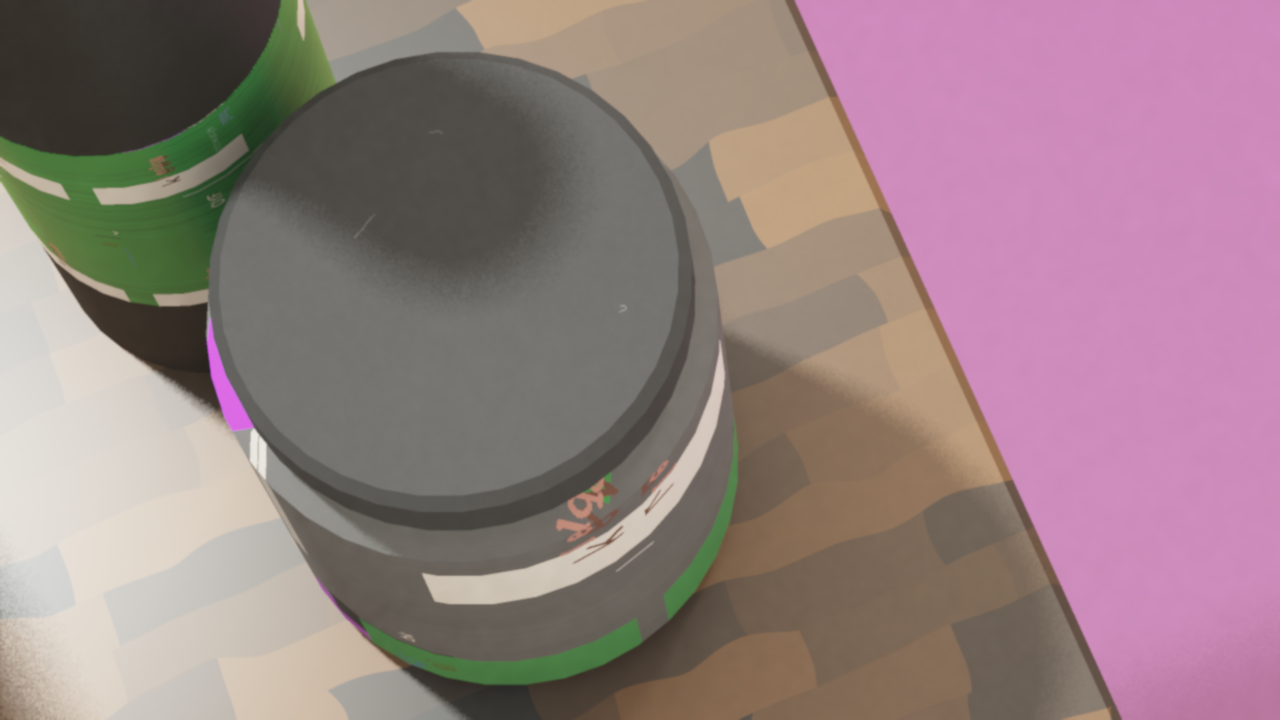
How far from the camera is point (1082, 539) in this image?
1.452 meters

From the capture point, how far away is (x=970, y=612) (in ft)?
2.276

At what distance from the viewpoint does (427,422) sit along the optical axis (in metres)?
0.592

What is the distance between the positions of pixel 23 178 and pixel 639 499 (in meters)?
0.114

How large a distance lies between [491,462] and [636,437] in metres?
0.024

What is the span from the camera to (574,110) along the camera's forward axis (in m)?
0.606

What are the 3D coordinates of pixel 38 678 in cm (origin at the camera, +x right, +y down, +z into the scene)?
(-10.9, 5.8, 70.1)

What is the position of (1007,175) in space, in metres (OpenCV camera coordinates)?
(0.142, -0.071, 1.497)

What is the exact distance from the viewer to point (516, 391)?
592 millimetres

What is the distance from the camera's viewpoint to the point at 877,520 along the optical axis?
70.0cm

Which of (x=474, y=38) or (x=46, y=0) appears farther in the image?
(x=474, y=38)

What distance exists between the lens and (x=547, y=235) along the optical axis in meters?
0.600

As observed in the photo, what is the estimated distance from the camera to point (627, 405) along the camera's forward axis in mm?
591

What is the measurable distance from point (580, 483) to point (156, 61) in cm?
9.1

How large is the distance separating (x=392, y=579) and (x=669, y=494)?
47 millimetres

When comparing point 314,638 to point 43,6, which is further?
point 314,638

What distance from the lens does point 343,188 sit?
604 mm

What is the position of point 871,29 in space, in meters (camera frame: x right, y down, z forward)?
(0.091, -0.130, 1.518)

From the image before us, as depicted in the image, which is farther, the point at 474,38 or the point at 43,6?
the point at 474,38

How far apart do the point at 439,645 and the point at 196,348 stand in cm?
7.8

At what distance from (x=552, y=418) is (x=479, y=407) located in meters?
0.011
